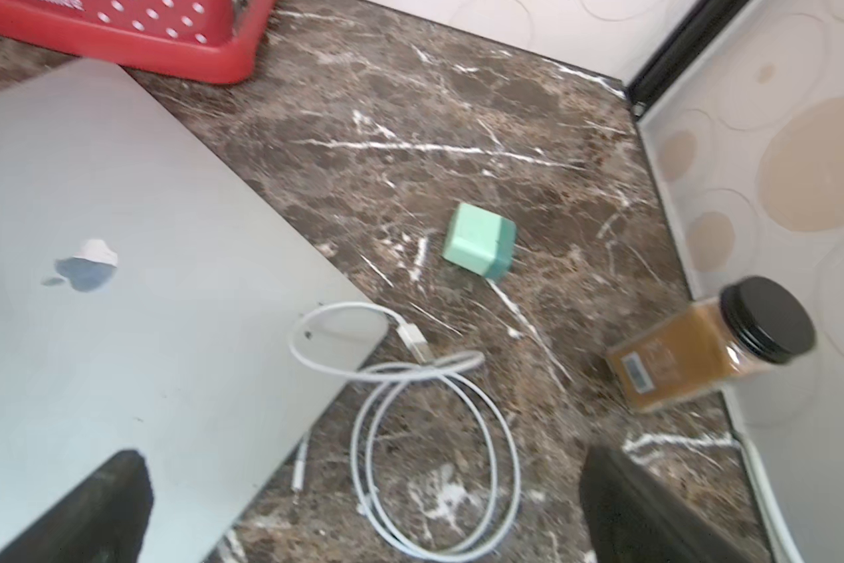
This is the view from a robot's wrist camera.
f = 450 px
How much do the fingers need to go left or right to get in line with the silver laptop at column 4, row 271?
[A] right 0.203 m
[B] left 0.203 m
B
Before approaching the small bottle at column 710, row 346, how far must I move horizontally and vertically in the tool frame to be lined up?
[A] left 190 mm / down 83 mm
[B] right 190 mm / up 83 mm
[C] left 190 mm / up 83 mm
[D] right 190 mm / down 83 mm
D
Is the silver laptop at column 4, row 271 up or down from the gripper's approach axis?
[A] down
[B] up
A
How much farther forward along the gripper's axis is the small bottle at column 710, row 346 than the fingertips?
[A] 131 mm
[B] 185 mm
A
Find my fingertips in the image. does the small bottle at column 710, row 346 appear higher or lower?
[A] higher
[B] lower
A
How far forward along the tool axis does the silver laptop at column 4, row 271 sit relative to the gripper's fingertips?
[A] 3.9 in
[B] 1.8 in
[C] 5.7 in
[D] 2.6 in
C
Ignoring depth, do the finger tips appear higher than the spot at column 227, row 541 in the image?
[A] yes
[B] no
A
